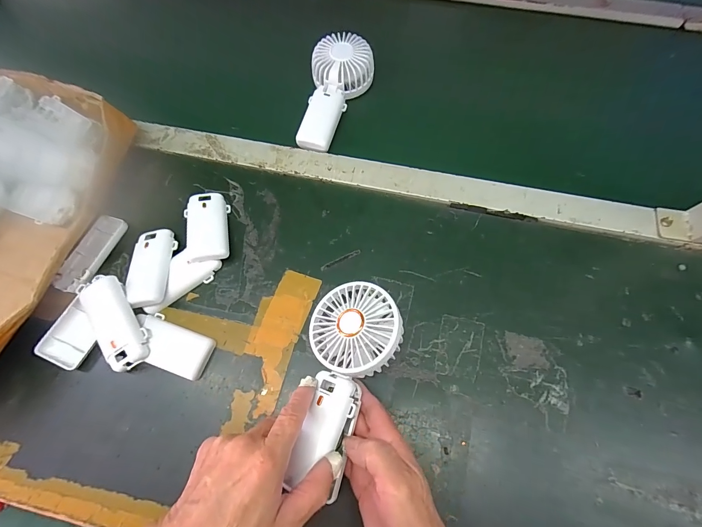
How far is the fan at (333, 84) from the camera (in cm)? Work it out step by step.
Edge pixels: (349, 32), (325, 152)
Real size ≈ 16.7 cm
Apparent size = √((349 - 325)² + (152 - 32)²) = 122 px
Focal length ≈ 330 px
Distance from the camera = focal length · real size / apparent size = 330 · 16.7 / 122 = 45.2 cm
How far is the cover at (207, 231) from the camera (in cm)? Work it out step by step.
Edge pixels: (207, 193), (207, 260)
Real size ≈ 8.1 cm
Apparent size = 260 - 193 = 67 px
Distance from the camera = focal length · real size / apparent size = 330 · 8.1 / 67 = 39.9 cm
